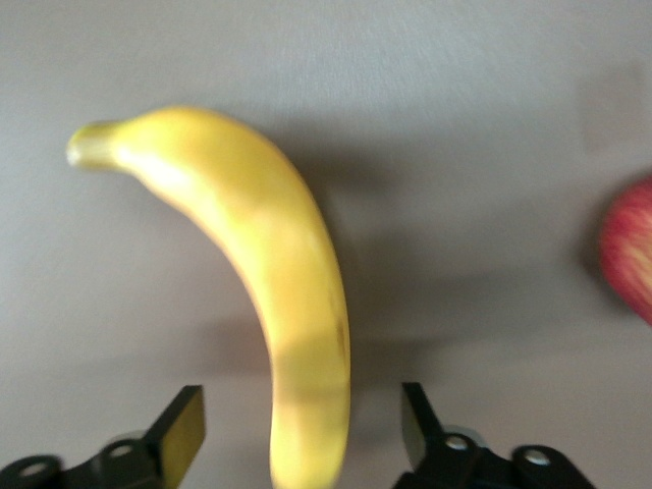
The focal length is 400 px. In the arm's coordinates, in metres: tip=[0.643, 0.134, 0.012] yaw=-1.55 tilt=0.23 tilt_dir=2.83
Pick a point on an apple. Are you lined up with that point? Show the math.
Apple: at (626, 231)
Where the gripper would land: (304, 398)
Gap right in the image ≈ 0.121 m
Gap up in the image ≈ 0.068 m
Image right, in the arm's axes = (cos(yaw), sin(yaw)) = (cos(-1.55), sin(-1.55)) = (0.021, -1.000)
Image up, in the arm's axes = (-sin(yaw), cos(yaw)) = (1.000, 0.021)
Move = gap right × image right + gap up × image up = 0.121 × (0.021, -1.000) + 0.068 × (1.000, 0.021) = (0.071, -0.120) m
Goal = tip + move = (0.643, 0.134) + (0.071, -0.120) = (0.714, 0.014) m
Distance to move = √(0.071² + (-0.120)²) = 0.139 m
Lined up (within 0.02 m)? 0.139 ≥ 0.02, so no
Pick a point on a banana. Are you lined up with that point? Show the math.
Banana: at (207, 163)
Where the gripper would land: (304, 398)
Gap right in the image ≈ -0.025 m
Gap up in the image ≈ 0.098 m
Image right, in the arm's axes = (cos(yaw), sin(yaw)) = (cos(-1.55), sin(-1.55)) = (0.021, -1.000)
Image up, in the arm's axes = (-sin(yaw), cos(yaw)) = (1.000, 0.021)
Move = gap right × image right + gap up × image up = -0.025 × (0.021, -1.000) + 0.098 × (1.000, 0.021) = (0.097, 0.027) m
Goal = tip + move = (0.643, 0.134) + (0.097, 0.027) = (0.740, 0.161) m
Distance to move = √(0.097² + 0.027²) = 0.101 m
Lined up (within 0.02 m)? 0.101 ≥ 0.02, so no
